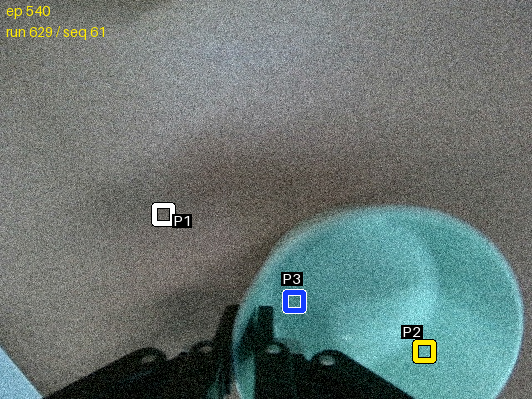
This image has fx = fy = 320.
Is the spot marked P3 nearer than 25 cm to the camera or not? yes
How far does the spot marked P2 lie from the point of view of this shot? approximately 15.5 cm
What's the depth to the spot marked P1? approximately 15.7 cm
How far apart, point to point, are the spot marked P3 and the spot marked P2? approximately 6.7 cm
